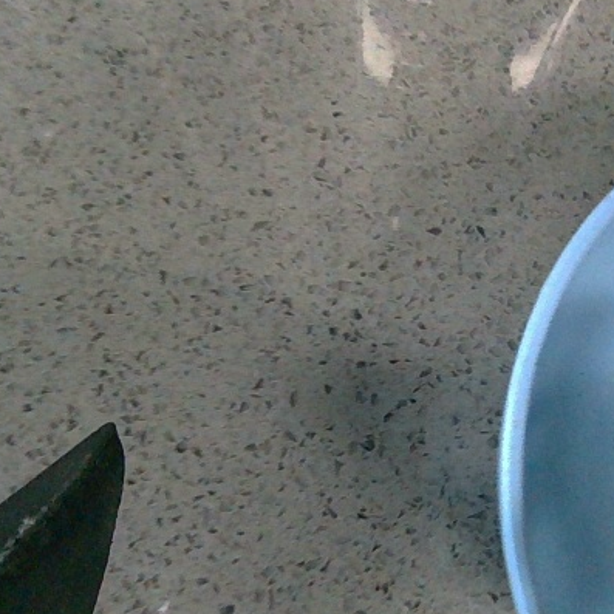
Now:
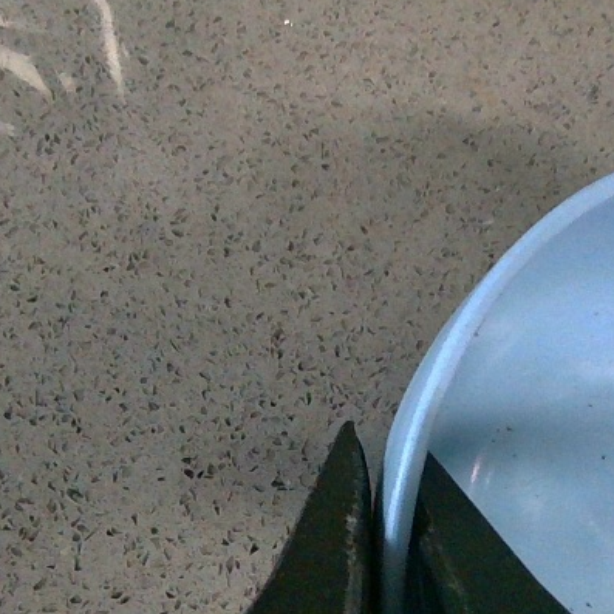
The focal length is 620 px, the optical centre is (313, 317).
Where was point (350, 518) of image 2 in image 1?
on the gripper
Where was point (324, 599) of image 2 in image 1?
on the gripper
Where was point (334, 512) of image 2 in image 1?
on the gripper
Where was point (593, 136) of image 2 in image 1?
out of view
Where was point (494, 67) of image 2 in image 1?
out of view
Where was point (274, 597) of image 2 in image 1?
on the gripper
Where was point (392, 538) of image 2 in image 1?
on the gripper
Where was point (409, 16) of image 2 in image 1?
out of view
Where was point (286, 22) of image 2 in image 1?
out of view
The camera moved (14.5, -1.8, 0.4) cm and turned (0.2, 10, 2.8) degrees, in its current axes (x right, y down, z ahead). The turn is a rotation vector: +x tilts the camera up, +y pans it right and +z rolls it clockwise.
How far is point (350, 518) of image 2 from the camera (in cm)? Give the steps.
In image 1: it moves with the camera, so can't triangulate
Depth by eye ≈ 7.5 cm
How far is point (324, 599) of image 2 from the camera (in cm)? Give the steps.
In image 1: it moves with the camera, so can't triangulate
Depth by eye ≈ 6.4 cm
